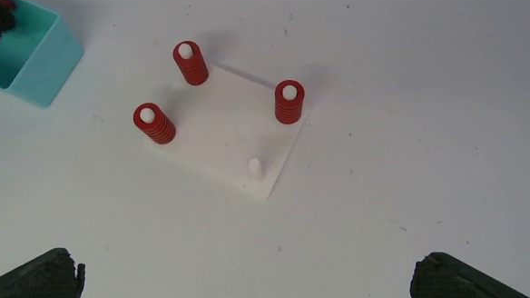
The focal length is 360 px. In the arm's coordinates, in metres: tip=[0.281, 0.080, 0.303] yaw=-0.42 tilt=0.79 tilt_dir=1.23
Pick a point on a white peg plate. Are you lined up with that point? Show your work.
White peg plate: pixel (221, 133)
Going straight down, the gripper lands at: (267, 269)
Offset right in the picture ≈ -0.048 m
Offset up in the picture ≈ 0.152 m
Picture right, in the arm's axes = (cos(yaw), sin(yaw)) = (cos(-0.42), sin(-0.42)) = (0.913, -0.408)
Picture up, in the arm's axes = (-sin(yaw), cos(yaw)) = (0.408, 0.913)
Move = offset right * picture right + offset up * picture up = -0.048 * (0.913, -0.408) + 0.152 * (0.408, 0.913) = (0.018, 0.158) m
Target = tip + move = (0.281, 0.080) + (0.018, 0.158) = (0.299, 0.238) m
Length of the move = sqrt(0.018^2 + 0.158^2) = 0.159 m
Lined up (within 0.02 m)? 0.159 >= 0.02, so no
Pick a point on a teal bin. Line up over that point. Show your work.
Teal bin: pixel (34, 64)
Going straight down, the gripper lands at: (267, 269)
Offset right in the picture ≈ -0.254 m
Offset up in the picture ≈ 0.222 m
Picture right, in the arm's axes = (cos(yaw), sin(yaw)) = (cos(-0.42), sin(-0.42)) = (0.913, -0.408)
Picture up, in the arm's axes = (-sin(yaw), cos(yaw)) = (0.408, 0.913)
Move = offset right * picture right + offset up * picture up = -0.254 * (0.913, -0.408) + 0.222 * (0.408, 0.913) = (-0.141, 0.306) m
Target = tip + move = (0.281, 0.080) + (-0.141, 0.306) = (0.140, 0.386) m
Length of the move = sqrt((-0.141)^2 + 0.306^2) = 0.337 m
Lined up before moving (within 0.02 m)? 0.337 >= 0.02, so no
